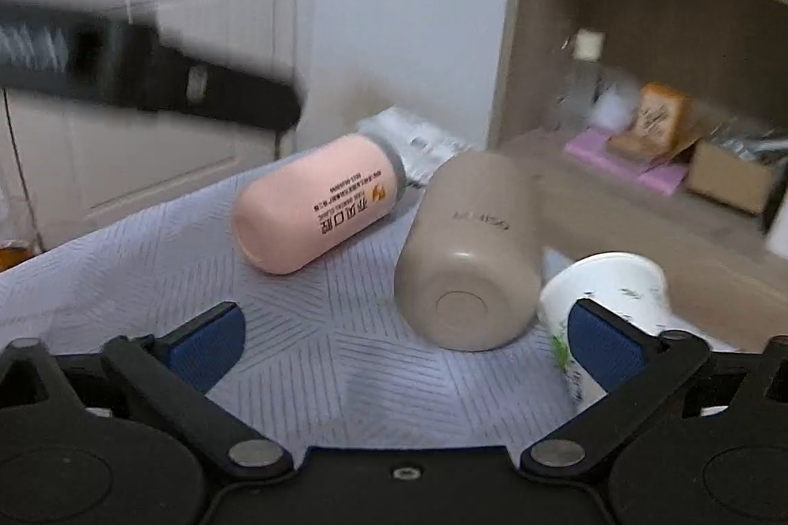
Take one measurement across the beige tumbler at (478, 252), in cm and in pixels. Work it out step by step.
Real size ~ 6.9 cm
Opposite edges: (406, 240), (540, 263)
Size in the image = sqrt((540 - 406)**2 + (263 - 240)**2) = 136 px
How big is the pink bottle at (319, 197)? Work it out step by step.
Real size ~ 11.9 cm
Opposite edges: (240, 247), (395, 151)
Size in the image = sqrt((395 - 240)**2 + (247 - 151)**2) = 182 px
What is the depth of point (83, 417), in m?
0.056
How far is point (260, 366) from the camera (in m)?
0.240
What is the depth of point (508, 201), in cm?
26.3
